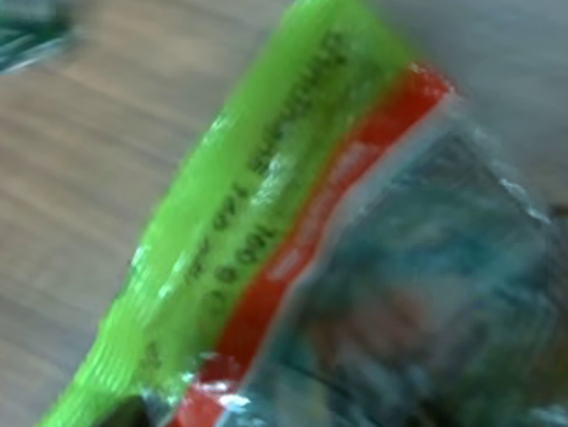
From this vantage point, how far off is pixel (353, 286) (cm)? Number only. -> 10
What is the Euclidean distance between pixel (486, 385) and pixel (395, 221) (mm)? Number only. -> 35
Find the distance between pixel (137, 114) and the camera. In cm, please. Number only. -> 12
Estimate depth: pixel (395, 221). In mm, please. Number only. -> 104
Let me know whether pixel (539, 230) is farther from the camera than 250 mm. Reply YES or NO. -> NO
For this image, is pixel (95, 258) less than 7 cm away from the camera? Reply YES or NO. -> NO
